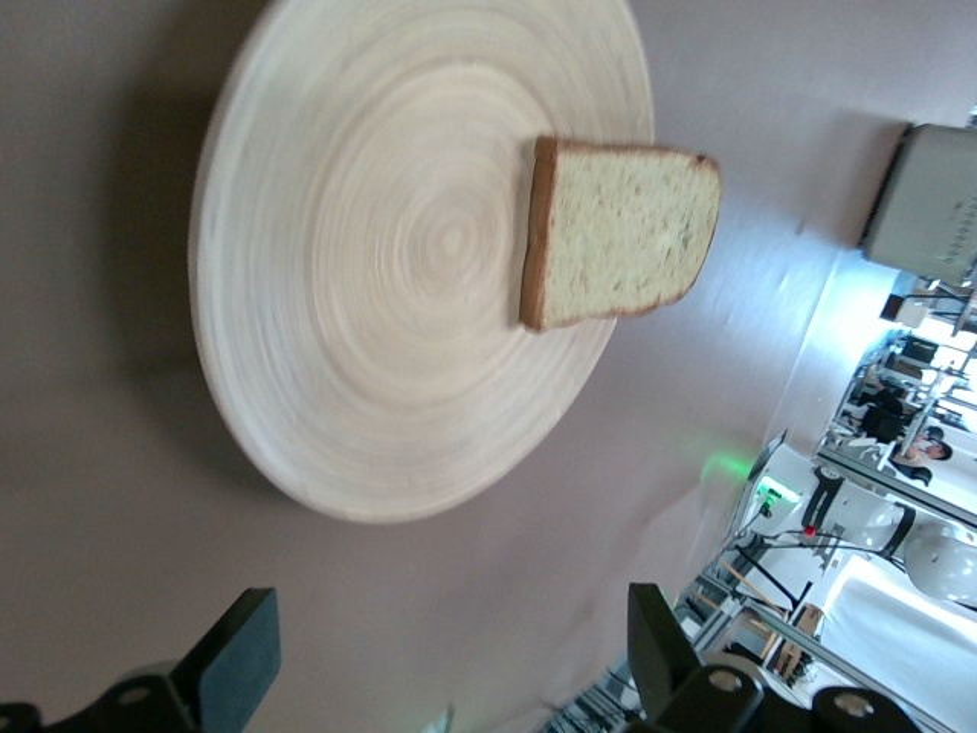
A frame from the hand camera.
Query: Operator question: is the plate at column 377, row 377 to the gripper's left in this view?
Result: Yep.
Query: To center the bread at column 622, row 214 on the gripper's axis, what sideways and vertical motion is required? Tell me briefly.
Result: You'd move 9 cm right and 14 cm up.
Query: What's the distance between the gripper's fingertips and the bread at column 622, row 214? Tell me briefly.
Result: My estimate: 27 cm.
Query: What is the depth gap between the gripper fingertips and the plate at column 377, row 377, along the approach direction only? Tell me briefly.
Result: Approx. 15 cm.
